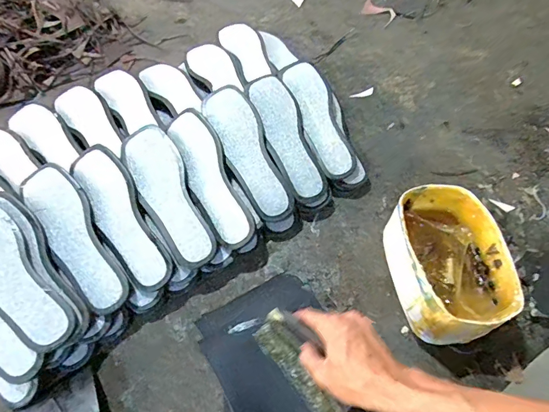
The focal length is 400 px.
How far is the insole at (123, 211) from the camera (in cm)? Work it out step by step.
Edge pixels: (88, 150), (156, 290)
Physical size ≈ 23.0 cm
Apparent size = sqrt((156 - 88)^2 + (290 - 150)^2) = 156 px
Distance from the camera = focal length * physical size / apparent size = 400 * 23.0 / 156 = 59.0 cm
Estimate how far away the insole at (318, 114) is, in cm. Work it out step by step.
Edge pixels: (297, 63), (345, 177)
Physical size ≈ 21.7 cm
Apparent size = sqrt((345 - 297)^2 + (177 - 63)^2) = 124 px
Distance from the camera = focal length * physical size / apparent size = 400 * 21.7 / 124 = 70.0 cm
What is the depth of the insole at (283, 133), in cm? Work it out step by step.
Edge pixels: (264, 76), (313, 207)
Physical size ≈ 23.6 cm
Apparent size = sqrt((313 - 264)^2 + (207 - 76)^2) = 140 px
Distance from the camera = focal length * physical size / apparent size = 400 * 23.6 / 140 = 67.4 cm
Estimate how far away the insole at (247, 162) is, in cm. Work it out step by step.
Edge pixels: (217, 90), (286, 217)
Physical size ≈ 23.2 cm
Apparent size = sqrt((286 - 217)^2 + (217 - 90)^2) = 145 px
Distance from the camera = focal length * physical size / apparent size = 400 * 23.2 / 145 = 64.0 cm
